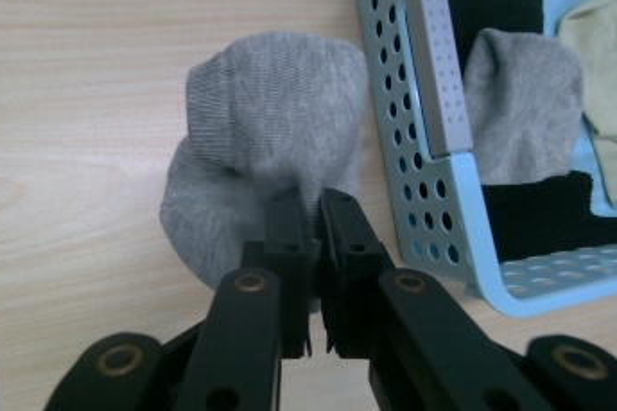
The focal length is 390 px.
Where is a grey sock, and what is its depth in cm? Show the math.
Position in the image: (522, 76)
Edges: (523, 34), (523, 182)
Apparent size = 182 - 34 = 148 px
Real size ≈ 8.4 cm
Depth = focal length × real size / apparent size = 390 × 8.4 / 148 = 22.1 cm
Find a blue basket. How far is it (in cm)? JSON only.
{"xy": [533, 286], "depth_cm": 16.7}
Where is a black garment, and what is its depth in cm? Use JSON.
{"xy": [544, 221], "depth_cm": 22.4}
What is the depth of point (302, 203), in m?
0.110
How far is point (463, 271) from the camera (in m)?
0.160
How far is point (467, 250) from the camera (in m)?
0.151
